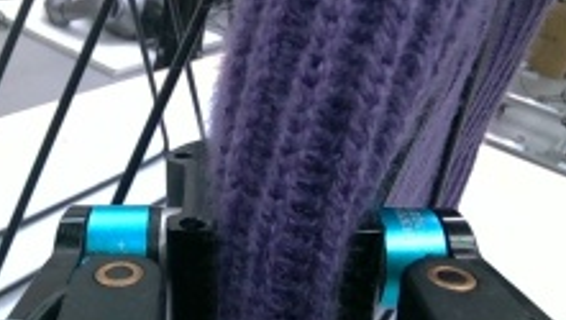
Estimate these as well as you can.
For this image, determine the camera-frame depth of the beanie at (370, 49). 8.0 centimeters
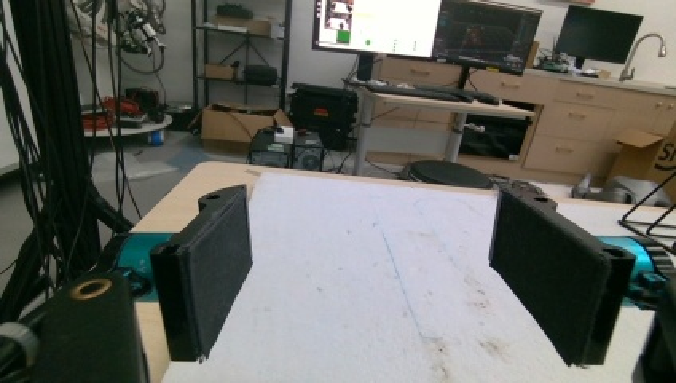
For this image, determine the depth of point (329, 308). 22.4 centimeters
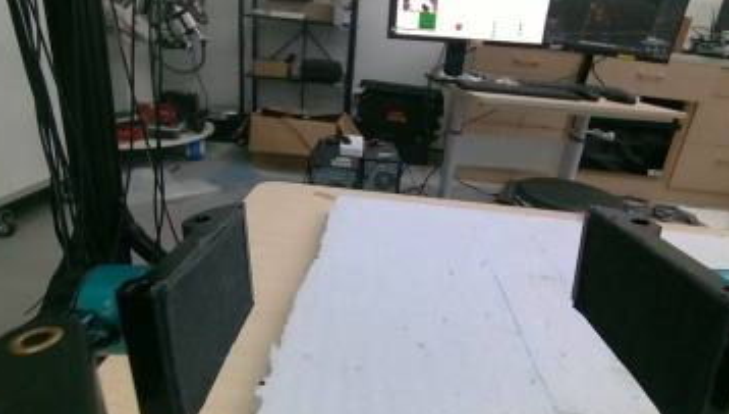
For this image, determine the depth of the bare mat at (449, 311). 27.7 centimeters
